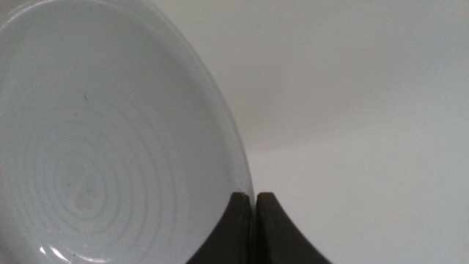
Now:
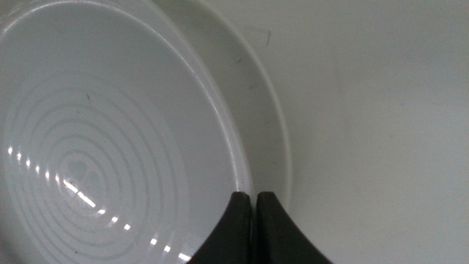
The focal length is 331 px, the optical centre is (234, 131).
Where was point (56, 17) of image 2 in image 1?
out of view
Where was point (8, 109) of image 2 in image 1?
out of view
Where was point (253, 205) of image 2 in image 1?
on the gripper
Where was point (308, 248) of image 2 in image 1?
on the gripper
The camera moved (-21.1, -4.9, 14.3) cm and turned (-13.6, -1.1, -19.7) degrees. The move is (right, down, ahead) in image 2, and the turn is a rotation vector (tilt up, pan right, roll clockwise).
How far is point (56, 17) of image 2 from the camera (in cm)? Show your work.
In image 1: out of view, so can't triangulate
Depth ≈ 15.5 cm
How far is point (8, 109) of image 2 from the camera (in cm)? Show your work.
In image 1: out of view, so can't triangulate
Depth ≈ 17.0 cm
